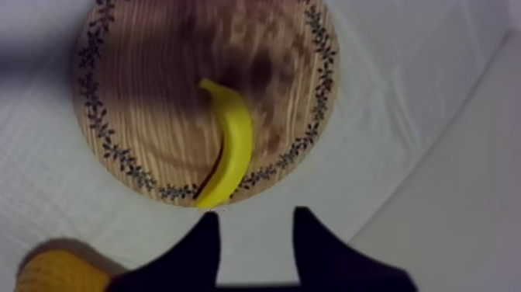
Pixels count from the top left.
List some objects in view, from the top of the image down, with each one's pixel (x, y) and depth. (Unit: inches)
1. round wooden board: [139, 65], 10.7 in
2. yellow banana: [233, 116], 12.1 in

